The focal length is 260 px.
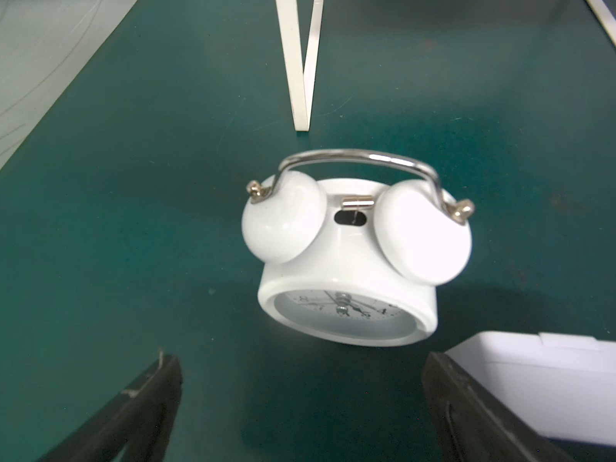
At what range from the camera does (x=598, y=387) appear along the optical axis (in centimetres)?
10.0

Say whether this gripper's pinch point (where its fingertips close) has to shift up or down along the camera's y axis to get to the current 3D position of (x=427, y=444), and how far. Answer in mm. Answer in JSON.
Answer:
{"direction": "down", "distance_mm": 57}

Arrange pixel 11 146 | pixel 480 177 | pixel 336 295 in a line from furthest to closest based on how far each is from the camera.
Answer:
1. pixel 11 146
2. pixel 480 177
3. pixel 336 295

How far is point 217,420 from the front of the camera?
0.153m

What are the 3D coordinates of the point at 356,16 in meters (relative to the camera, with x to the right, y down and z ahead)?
(0.059, -0.246, 0.319)

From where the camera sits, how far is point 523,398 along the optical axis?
0.328 ft

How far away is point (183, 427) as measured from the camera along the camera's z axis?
15.3cm

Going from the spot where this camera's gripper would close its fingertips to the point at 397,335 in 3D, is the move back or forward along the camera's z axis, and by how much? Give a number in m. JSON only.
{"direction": "forward", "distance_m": 0.040}

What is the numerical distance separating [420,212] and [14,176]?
37.8 centimetres

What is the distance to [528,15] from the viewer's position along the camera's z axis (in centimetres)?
29.1

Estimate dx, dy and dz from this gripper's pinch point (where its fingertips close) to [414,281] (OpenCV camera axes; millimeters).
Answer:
(41, -32, 7)

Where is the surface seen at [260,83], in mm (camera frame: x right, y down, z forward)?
(-52, -151, 280)

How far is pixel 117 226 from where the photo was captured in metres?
0.215

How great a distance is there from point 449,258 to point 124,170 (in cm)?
27.9

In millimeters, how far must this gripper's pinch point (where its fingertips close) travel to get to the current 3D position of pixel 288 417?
78

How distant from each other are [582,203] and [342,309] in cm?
19.6

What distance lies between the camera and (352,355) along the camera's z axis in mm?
164

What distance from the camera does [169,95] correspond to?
0.283 meters

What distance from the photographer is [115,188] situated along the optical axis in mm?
232

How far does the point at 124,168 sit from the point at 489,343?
30.3 cm

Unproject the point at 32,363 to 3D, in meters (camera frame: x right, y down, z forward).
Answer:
(-0.194, 0.087, 0.172)

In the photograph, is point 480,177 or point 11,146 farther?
point 11,146

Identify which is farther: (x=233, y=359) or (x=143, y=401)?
(x=233, y=359)

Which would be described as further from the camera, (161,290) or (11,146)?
(11,146)

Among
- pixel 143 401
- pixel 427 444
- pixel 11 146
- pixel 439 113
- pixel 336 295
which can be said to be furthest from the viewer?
pixel 11 146

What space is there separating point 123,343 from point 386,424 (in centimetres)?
17.7

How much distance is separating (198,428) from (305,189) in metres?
0.150
